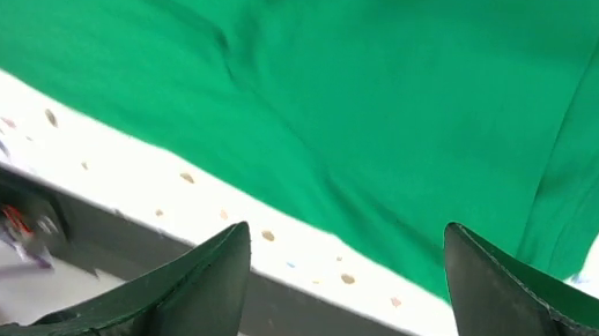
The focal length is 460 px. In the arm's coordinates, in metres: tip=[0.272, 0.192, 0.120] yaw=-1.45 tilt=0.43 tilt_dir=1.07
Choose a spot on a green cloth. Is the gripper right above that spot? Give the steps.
Green cloth: at (396, 64)
Going straight down, the gripper lands at: (422, 91)
Error right in the image ≈ -0.015 m
Error up in the image ≈ 0.013 m
Image right, in the arm's axes = (cos(yaw), sin(yaw)) = (cos(-1.45), sin(-1.45)) = (0.121, -0.993)
Image up, in the arm's axes = (-sin(yaw), cos(yaw)) = (0.993, 0.121)
Move = error right × image right + error up × image up = -0.015 × (0.121, -0.993) + 0.013 × (0.993, 0.121) = (0.011, 0.016) m
Target = tip + move = (0.272, 0.192) + (0.011, 0.016) = (0.283, 0.208) m
Distance to move = √(0.011² + 0.016²) = 0.019 m
Lined up (within 0.02 m)? 0.019 < 0.02, so yes
